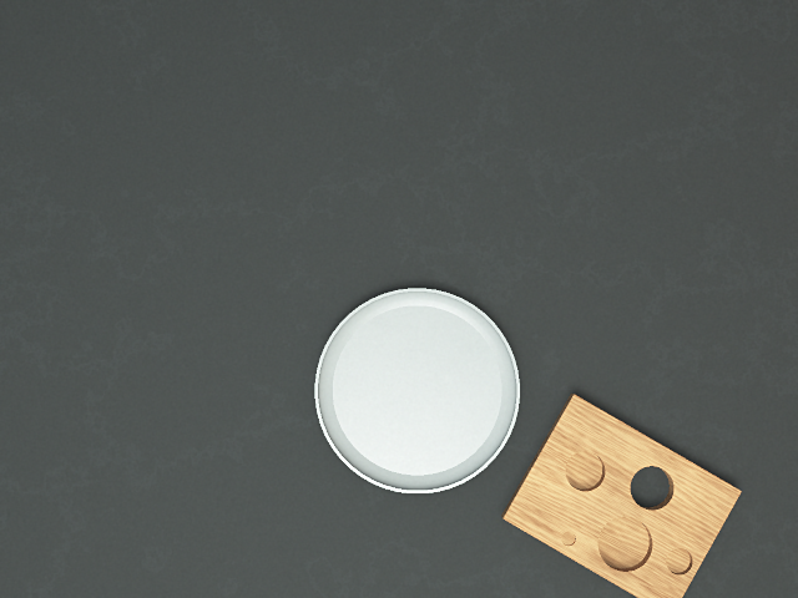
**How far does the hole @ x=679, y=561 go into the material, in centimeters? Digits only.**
0.7

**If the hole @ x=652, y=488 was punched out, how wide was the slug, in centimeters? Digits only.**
3.7

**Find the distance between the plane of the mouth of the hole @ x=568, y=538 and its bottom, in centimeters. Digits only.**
0.3

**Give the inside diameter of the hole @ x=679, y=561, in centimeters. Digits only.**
2.2

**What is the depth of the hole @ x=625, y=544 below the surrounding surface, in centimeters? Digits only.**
1.1

